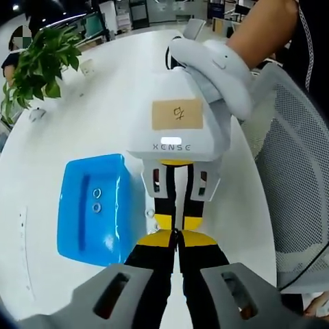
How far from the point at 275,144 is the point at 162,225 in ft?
0.894

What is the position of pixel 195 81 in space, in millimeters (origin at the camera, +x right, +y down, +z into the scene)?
(16, -44, 66)

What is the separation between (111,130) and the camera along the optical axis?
32.1cm

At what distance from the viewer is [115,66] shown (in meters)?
0.536

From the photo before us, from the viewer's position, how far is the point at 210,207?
216mm

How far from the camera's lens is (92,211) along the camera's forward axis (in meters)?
0.231

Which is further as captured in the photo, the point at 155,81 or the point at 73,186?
the point at 73,186

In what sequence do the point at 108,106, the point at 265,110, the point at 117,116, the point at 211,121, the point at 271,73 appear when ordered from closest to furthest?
the point at 211,121 → the point at 271,73 → the point at 265,110 → the point at 117,116 → the point at 108,106

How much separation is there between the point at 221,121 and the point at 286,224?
0.271 meters

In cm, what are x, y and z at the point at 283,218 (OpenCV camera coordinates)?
(23.4, 10.8, 20.0)

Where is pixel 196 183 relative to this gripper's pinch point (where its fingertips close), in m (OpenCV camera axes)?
(0.021, -0.039, 0.034)

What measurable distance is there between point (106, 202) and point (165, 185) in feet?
0.458

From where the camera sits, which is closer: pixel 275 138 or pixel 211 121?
pixel 211 121

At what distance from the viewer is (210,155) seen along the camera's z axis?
71 mm

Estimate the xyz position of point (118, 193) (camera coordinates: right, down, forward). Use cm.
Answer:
(-6.5, 4.0, 19.2)

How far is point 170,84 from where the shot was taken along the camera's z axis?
0.068 metres

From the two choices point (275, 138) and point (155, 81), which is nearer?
point (155, 81)

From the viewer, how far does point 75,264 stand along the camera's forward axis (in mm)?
185

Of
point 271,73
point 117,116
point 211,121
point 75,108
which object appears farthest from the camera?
point 75,108

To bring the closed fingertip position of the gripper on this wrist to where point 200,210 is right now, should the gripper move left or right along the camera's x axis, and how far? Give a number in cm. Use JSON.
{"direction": "right", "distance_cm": 2.8}

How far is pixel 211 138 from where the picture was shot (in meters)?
0.068

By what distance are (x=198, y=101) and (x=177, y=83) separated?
0.016 metres

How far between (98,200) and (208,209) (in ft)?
0.632

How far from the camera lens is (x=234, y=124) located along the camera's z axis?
0.950 feet

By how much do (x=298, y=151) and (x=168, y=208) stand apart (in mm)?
255

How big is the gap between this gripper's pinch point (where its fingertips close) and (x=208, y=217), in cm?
11.1

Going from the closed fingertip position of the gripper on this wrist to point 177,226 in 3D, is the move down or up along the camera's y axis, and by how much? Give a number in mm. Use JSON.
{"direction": "down", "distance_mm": 36}
